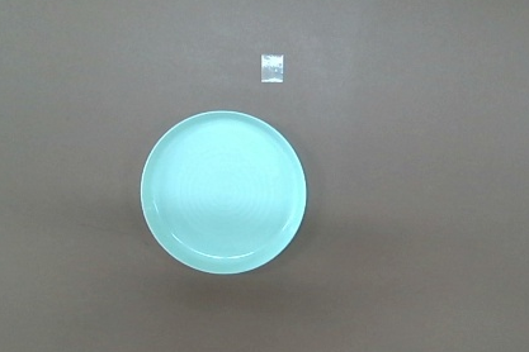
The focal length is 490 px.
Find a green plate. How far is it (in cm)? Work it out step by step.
Pixel: (225, 194)
Endpoints: (141, 192), (306, 192)
Apparent size = 306 − 141 = 165 px
Physical size ≈ 18.5 cm
Distance from the camera = focal length × physical size / apparent size = 490 × 18.5 / 165 = 54.9 cm
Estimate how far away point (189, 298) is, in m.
0.585
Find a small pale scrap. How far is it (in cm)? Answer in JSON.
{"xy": [273, 67], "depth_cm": 54.3}
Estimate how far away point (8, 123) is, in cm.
55.1
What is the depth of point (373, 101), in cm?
55.0
